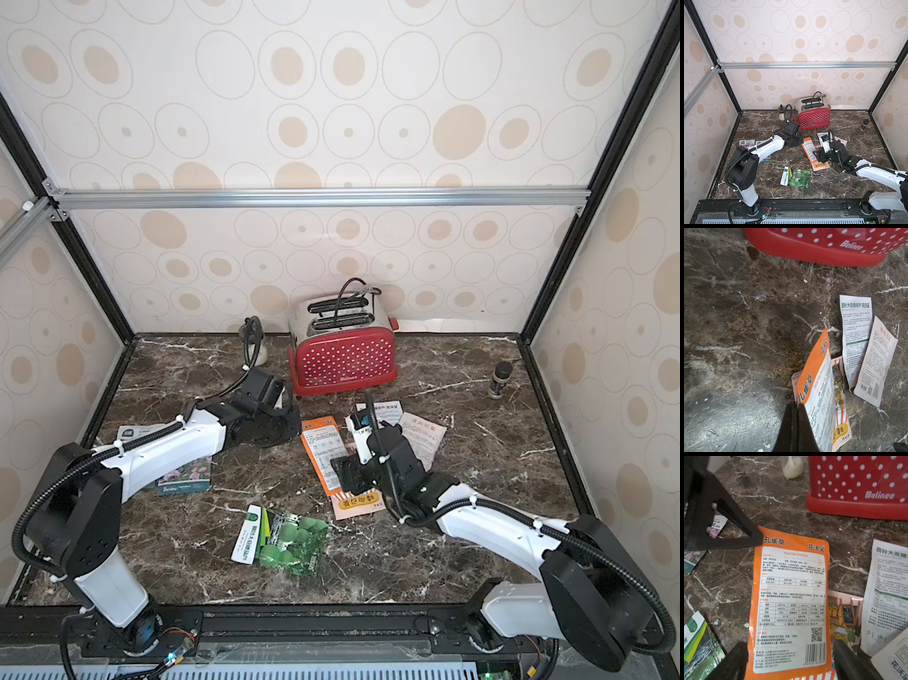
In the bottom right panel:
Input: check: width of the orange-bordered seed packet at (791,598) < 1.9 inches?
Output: Nope
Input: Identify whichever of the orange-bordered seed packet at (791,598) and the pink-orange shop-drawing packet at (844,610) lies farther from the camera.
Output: The pink-orange shop-drawing packet
